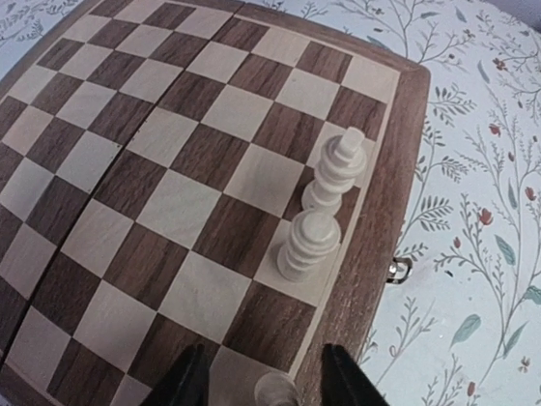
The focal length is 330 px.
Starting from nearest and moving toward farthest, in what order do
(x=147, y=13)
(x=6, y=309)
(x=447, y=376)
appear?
1. (x=6, y=309)
2. (x=447, y=376)
3. (x=147, y=13)

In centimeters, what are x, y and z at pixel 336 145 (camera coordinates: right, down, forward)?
(2.3, -1.9, 10.9)

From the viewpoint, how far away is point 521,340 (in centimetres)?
15.1

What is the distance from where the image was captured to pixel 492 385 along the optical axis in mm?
141

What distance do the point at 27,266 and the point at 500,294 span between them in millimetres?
262

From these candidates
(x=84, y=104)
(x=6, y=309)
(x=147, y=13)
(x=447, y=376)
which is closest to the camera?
(x=6, y=309)

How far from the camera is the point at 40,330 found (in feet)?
0.39

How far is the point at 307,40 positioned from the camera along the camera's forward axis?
197 millimetres

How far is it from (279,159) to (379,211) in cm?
5.4

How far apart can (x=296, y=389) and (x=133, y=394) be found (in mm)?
67

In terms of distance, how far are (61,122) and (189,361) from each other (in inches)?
6.19

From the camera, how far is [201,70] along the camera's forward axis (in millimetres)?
181

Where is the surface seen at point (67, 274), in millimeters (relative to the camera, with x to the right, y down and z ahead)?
(-93, 33, 130)

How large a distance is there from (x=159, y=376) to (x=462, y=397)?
6.12 inches

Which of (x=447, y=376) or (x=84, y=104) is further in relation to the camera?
(x=84, y=104)

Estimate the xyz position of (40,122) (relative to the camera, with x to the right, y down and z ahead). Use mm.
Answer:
(-140, -48, 162)

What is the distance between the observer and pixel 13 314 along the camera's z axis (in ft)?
0.39

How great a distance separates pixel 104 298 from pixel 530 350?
0.792 ft

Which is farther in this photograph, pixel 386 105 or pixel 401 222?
pixel 386 105

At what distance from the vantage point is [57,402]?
4.17 inches

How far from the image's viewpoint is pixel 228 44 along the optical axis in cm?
19.1

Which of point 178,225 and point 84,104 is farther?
point 84,104

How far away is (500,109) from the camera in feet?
0.73
